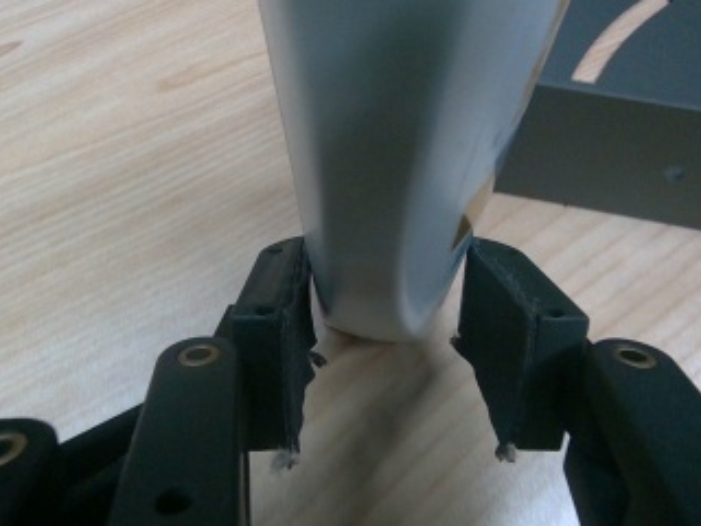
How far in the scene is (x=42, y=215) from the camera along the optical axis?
14.0 cm

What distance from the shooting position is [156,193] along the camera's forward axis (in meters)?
0.143

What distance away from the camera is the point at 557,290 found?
0.256ft

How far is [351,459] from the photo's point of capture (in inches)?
4.30

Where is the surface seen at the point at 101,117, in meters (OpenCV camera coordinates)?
(-0.084, -0.049, 0.158)

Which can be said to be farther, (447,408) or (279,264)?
(447,408)

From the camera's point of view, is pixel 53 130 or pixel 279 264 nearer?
pixel 279 264

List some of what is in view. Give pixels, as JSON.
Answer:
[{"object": "upright white bottle", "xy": [395, 165]}]

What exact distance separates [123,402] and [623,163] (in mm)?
139

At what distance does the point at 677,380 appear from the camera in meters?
0.063

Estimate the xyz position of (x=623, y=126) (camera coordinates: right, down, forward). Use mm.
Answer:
(65, -32, 113)

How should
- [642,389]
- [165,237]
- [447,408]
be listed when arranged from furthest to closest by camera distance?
[165,237] > [447,408] > [642,389]

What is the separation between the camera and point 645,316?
0.406 feet

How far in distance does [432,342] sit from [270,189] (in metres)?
0.066

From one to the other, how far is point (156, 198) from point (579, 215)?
0.125 metres

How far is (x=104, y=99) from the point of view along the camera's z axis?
16.1 centimetres

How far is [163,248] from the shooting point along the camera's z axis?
0.134 metres

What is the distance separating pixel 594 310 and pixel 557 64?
0.296 ft
